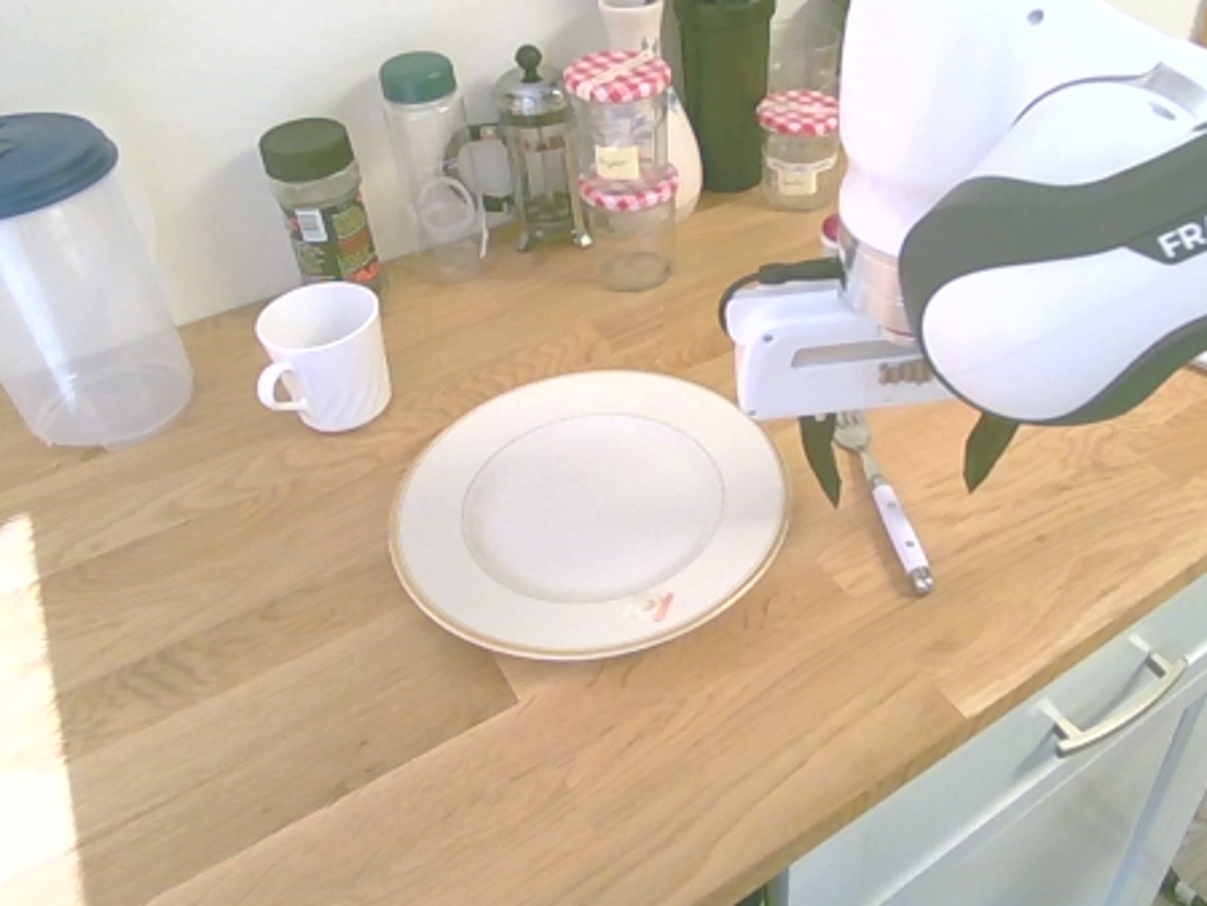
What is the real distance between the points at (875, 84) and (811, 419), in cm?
22.1
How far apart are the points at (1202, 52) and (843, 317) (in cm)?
20.2
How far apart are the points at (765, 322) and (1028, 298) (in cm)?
20.2
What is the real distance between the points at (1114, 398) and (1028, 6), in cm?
15.3
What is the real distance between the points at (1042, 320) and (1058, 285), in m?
0.01
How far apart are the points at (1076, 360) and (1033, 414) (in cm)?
3.4
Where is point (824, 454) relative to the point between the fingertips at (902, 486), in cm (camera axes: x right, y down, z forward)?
-5.3, -2.5, -4.4
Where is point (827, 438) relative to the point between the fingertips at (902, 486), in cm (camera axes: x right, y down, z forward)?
-5.2, -3.5, -5.3
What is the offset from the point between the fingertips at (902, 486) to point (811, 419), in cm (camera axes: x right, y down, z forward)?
-6.2, -4.7, -6.6
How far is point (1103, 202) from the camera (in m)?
0.32
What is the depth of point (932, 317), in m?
0.38
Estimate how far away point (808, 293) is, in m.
0.53
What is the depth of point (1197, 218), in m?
0.31
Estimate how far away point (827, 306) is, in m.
0.53
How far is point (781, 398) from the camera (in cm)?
56.6
